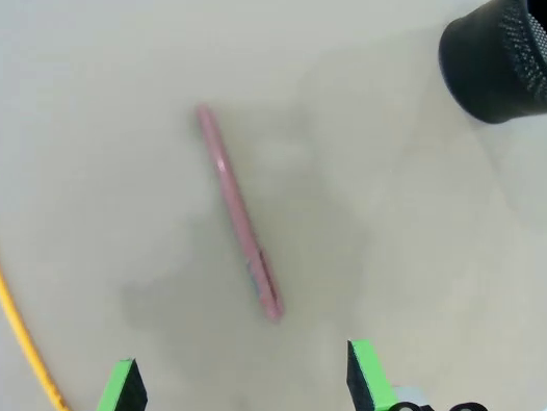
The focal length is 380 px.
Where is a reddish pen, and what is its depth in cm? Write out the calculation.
Pixel: (258, 261)
Endpoints: (201, 105), (277, 319)
Span in the image = √((277 − 201)² + (319 − 105)²) = 227 px
Actual span ≈ 14.5 cm
Distance = focal length × actual span ÷ span in the image = 380 × 14.5 ÷ 227 = 24.3 cm
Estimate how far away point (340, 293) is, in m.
0.243
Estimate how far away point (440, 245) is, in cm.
23.5
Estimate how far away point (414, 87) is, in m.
0.215
